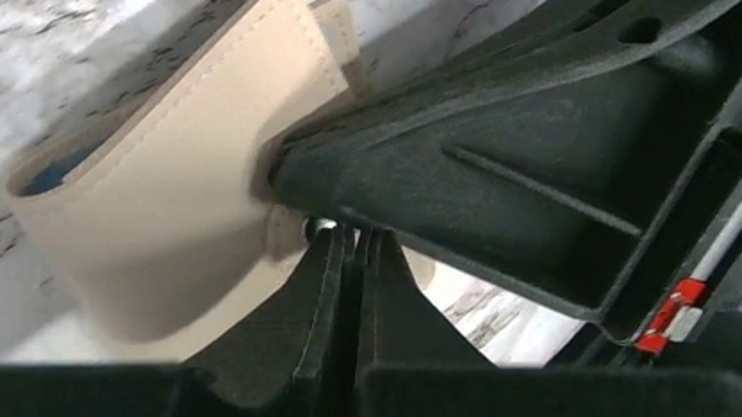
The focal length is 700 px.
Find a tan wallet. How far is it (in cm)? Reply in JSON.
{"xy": [148, 211], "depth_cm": 12.9}
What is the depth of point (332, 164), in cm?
14.2
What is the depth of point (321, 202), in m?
0.145
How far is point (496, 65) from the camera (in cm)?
14.9
